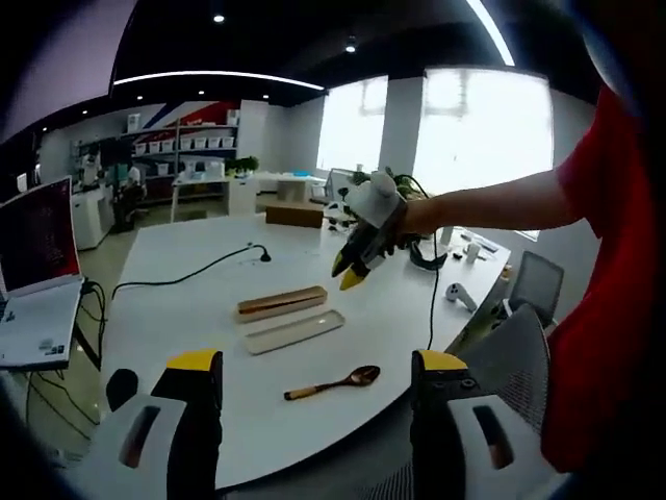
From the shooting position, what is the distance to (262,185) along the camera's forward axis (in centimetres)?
465.3

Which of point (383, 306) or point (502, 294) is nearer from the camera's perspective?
point (383, 306)

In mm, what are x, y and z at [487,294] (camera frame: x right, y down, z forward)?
(647, 167, 696)

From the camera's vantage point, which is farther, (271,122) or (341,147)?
(271,122)

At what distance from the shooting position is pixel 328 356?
406 mm

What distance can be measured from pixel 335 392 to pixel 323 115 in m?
5.154

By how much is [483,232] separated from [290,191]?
2986mm

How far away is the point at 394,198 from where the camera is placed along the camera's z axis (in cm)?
30.5

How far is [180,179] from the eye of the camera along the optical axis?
8.661 feet

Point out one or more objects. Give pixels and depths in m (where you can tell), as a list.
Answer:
- laptop (36, 260)
- wooden box (295, 215): 1.113 m
- wooden spoon (335, 382): 0.343 m

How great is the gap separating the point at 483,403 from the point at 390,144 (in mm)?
3499

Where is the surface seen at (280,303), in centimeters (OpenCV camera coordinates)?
(-11.0, 12.3, 51.4)

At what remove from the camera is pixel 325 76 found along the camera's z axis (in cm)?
362.6

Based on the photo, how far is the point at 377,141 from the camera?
10.796 feet

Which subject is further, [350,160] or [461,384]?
[350,160]

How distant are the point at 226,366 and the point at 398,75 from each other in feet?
12.914

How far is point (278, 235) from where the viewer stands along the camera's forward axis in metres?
0.966

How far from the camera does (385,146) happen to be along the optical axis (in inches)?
120.11
